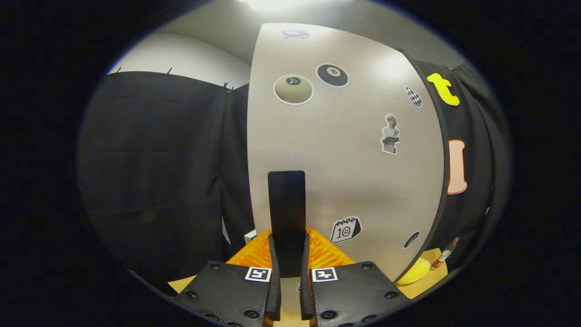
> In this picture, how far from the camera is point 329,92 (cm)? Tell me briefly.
The camera is 15.6 centimetres from point 329,92.
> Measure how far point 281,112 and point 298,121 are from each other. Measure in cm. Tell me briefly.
Looks like 2.2 centimetres.
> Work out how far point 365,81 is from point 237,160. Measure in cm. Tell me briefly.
approx 66.8 centimetres
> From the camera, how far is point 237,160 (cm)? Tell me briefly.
It's 69.7 centimetres away.
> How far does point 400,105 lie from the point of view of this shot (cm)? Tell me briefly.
About 16.7 centimetres from the camera.
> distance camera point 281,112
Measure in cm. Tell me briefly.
Approximately 15.1 centimetres.
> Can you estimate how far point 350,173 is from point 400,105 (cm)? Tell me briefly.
Somewhere around 15.8 centimetres.
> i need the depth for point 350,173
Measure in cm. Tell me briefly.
Approximately 16.0 centimetres.
